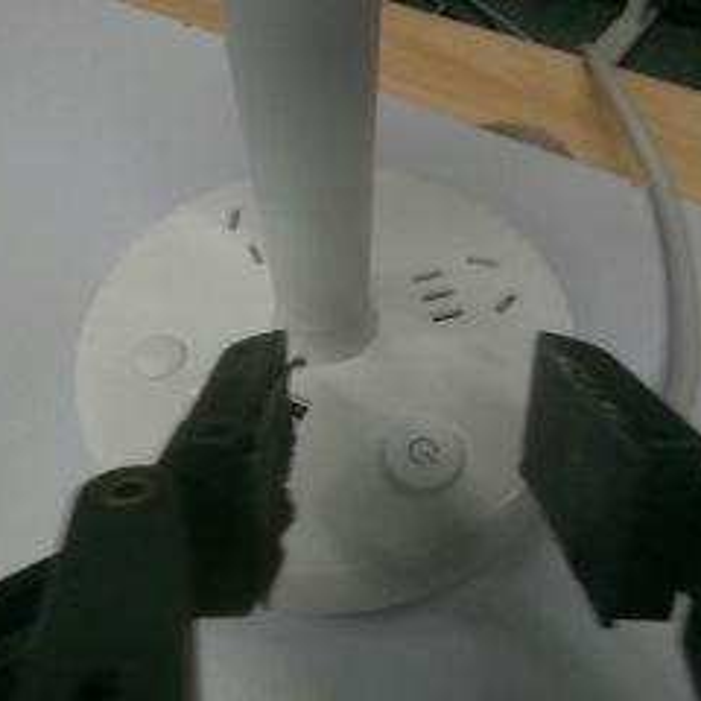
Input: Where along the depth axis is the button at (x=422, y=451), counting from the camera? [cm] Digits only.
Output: 12.8
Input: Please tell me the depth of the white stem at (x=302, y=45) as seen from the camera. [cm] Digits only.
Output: 8.5
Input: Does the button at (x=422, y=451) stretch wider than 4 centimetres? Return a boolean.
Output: False
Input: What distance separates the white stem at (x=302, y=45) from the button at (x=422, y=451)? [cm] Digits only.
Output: 7.8
